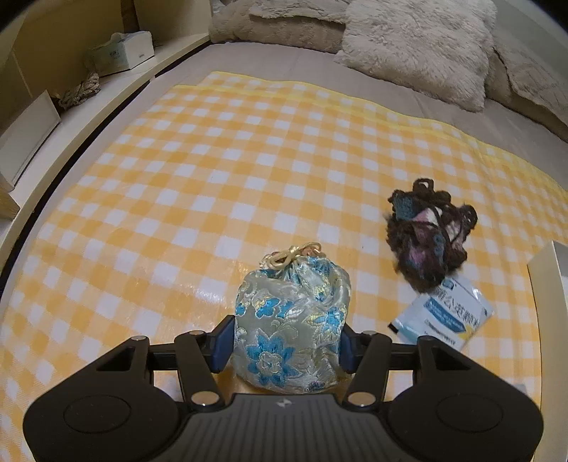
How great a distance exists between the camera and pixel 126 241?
202 millimetres

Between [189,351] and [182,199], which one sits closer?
[189,351]

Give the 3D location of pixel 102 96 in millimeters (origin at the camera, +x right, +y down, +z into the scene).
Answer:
(-322, -289, 319)

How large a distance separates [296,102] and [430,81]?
324 millimetres

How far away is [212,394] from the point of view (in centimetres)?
6.3

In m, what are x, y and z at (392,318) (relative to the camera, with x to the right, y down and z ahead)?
(0.086, 0.047, 0.194)

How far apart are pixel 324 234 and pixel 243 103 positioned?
9.59 inches

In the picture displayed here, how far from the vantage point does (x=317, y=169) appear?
0.890 feet

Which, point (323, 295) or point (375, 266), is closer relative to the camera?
point (323, 295)

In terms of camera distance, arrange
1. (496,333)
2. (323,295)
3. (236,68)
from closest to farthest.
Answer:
(323,295), (496,333), (236,68)

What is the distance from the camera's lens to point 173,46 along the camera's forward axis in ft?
1.50

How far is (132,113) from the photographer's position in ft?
1.03

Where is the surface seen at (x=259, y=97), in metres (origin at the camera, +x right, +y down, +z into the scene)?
(-0.036, -0.244, 0.343)

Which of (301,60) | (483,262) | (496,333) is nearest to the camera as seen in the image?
(496,333)

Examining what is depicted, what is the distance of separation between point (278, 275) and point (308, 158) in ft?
0.61

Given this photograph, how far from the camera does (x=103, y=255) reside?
192 mm

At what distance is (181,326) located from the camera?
6.83 inches

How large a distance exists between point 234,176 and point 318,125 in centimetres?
14.6

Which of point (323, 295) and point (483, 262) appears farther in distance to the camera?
point (483, 262)

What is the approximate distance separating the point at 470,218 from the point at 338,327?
0.595 ft

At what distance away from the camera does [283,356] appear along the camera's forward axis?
0.12 m

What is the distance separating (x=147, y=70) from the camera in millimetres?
365

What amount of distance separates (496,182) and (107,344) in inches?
19.90
